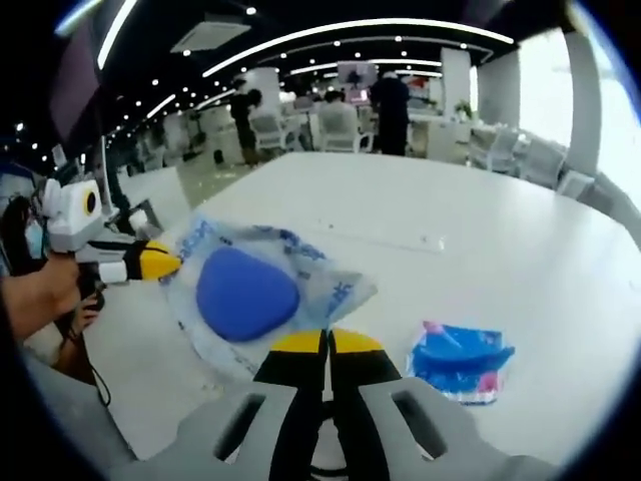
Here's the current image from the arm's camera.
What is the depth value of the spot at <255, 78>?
366.6 cm
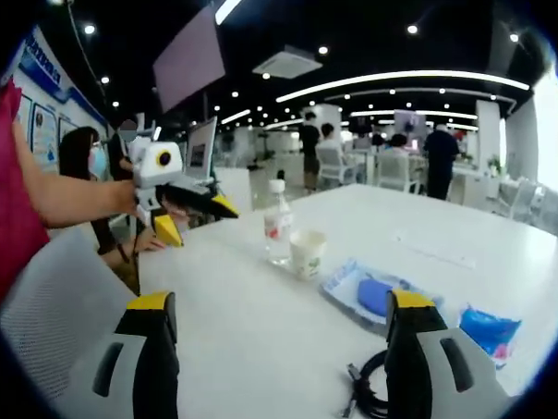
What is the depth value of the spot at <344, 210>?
72.2 cm
